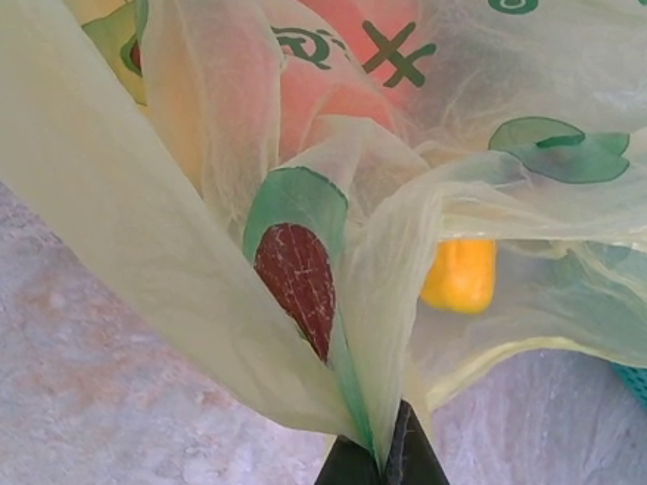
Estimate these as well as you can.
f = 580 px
Prompt: What depth does the camera see the spot at <68, 468> at? Measure in cm. Reply in plain English.
Response: The z-distance from the camera to the spot at <68, 468> is 23.9cm.

Prompt: am i right that the spot at <627, 416> is further from camera than the spot at <98, 314>
Response: yep

Prompt: If I'm looking through this camera, how far away is the spot at <2, 294>? Measure in cm. Reply in plain English.
Response: The spot at <2, 294> appears at a camera distance of 22.7cm.

Prompt: Where along the depth axis is the spot at <55, 248>, counting from the camera? Measure in cm. Reply in plain English.
Response: The camera depth at the spot at <55, 248> is 23.5cm.

Prompt: Find the distance between the spot at <74, 338> and the camera. Measure in cm. Reply in plain English.
Response: From the lens, the spot at <74, 338> is about 23.9cm away.

Prompt: Say how far the spot at <627, 416> is from the spot at <2, 294>. Measure in cm. Reply in plain English.
Response: The vector from the spot at <627, 416> to the spot at <2, 294> has a length of 40.0cm.

Prompt: quick q: the spot at <81, 353> under 60cm from the cam?
Response: yep

Prompt: In the actual world, the spot at <74, 338> is how far from the spot at <55, 248>? Measure in cm. Reply in plain English.
Response: Straight-line distance, the spot at <74, 338> to the spot at <55, 248>: 3.7cm.

